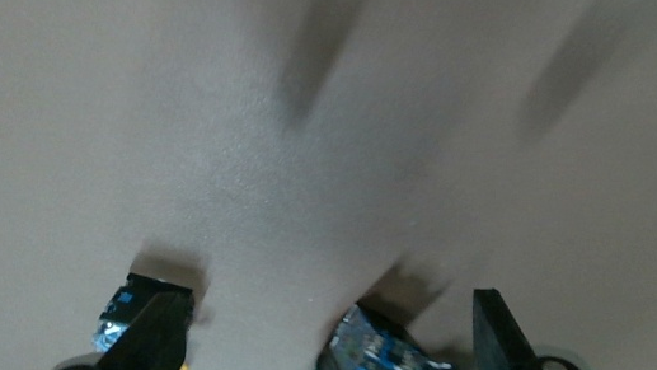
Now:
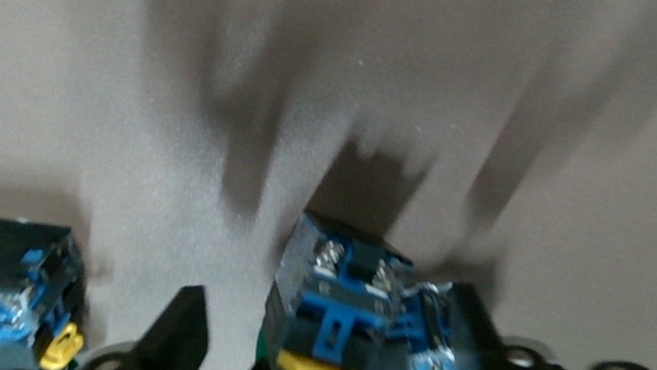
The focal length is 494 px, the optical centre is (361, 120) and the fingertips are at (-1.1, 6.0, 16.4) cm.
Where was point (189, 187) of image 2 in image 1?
[279, 276]
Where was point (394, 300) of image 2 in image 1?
out of view
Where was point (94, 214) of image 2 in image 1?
[211, 283]
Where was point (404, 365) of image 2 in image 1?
out of view
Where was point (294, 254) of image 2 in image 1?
[348, 336]
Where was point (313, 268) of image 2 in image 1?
[364, 351]
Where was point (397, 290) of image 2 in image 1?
out of view
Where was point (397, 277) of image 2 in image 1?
[415, 362]
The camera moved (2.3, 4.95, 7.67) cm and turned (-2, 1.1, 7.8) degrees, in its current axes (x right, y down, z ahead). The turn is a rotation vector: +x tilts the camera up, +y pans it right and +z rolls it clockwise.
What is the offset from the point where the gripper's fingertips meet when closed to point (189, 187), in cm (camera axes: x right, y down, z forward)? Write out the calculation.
Same point in image 1: (279, 276)
Lens distortion: small
With the camera's turn undone = (279, 276) rotated by (2, -1.1, -7.8) degrees = (291, 268)
Disparity in x = 291 - 189 = 102 px
Pixels from centre = 291 - 361 = -70 px
Depth = (focal length · move right - pixels from centre · move ahead) / disparity = (494 · 2.3 - (-70) · 7.67) / 102 = (1136.2 - (-536.9)) / 102 = 1673.1 / 102 = 16.4 cm
Right of the camera = (x - centre x) · depth / focal length = (189 - 361) · 16.4 / 494 = -5.7 cm
Down from the camera = (y - centre y) · depth / focal length = (187 - 120) · 16.4 / 494 = 2.2 cm
From the fingertips = (right, down, depth) - fingertips = (-5.7, 2.2, 16.4) - (-1.1, 6.0, 16.4) = (-4.6, -3.8, 0.0) cm
Would closing now pinch that exact spot? no
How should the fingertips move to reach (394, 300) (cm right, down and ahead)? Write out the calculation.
Same point in image 1: out of view, so can't triangulate
Depth ≈ 14.4 cm
Right of the camera = (x - centre x) · depth / focal length = (394 - 361) · 14.4 / 494 = 1.0 cm
Down from the camera = (y - centre y) · depth / focal length = (300 - 120) · 14.4 / 494 = 5.2 cm
From the fingertips = (right, down, depth) - fingertips = (1.0, 5.2, 14.4) - (-1.1, 6.0, 16.4) = (2.1, -0.8, -2.0) cm
Would closing now pinch that exact spot? maybe
